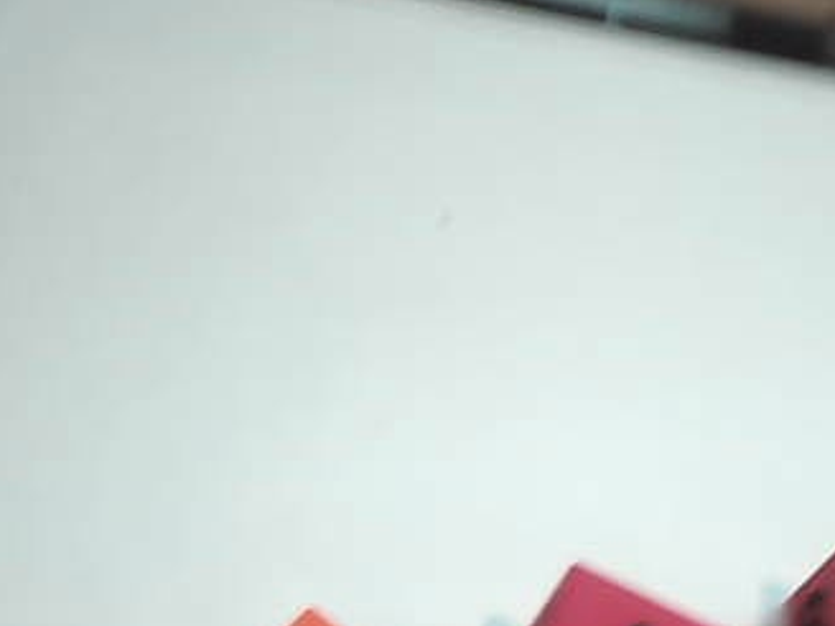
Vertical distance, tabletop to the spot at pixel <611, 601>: 5.1 centimetres
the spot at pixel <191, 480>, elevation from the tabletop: 0.0 centimetres
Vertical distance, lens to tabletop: 32.3 centimetres
